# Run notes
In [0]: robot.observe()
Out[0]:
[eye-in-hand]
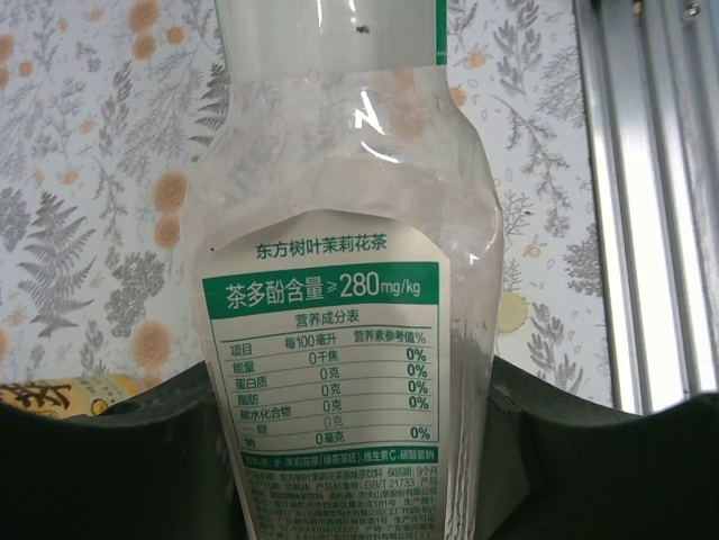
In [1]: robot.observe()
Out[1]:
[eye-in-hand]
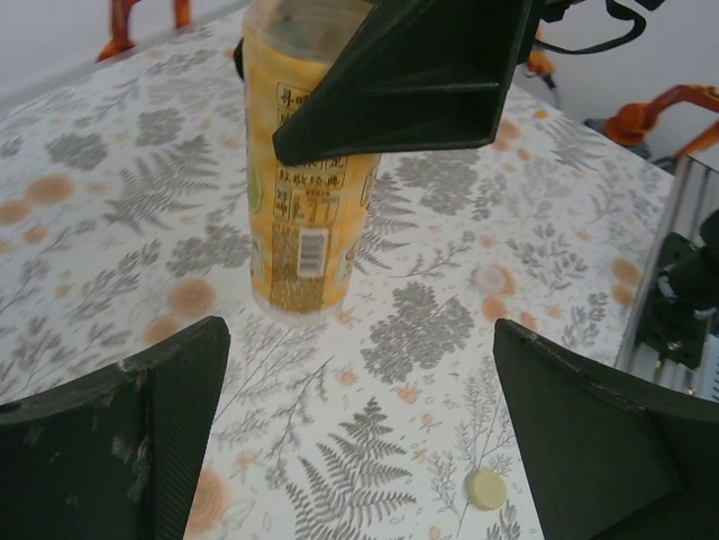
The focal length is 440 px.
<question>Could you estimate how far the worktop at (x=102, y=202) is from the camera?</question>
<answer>Around 451 millimetres.</answer>
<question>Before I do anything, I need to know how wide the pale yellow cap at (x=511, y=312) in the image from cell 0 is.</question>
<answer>Best guess: 19 millimetres.</answer>
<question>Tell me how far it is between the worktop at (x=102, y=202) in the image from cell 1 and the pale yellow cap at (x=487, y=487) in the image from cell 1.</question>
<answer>Looks like 456 millimetres.</answer>
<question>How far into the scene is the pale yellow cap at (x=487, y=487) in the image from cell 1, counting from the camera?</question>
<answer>The camera is 367 millimetres from the pale yellow cap at (x=487, y=487) in the image from cell 1.</answer>
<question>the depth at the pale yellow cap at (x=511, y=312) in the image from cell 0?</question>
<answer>The camera is 328 millimetres from the pale yellow cap at (x=511, y=312) in the image from cell 0.</answer>
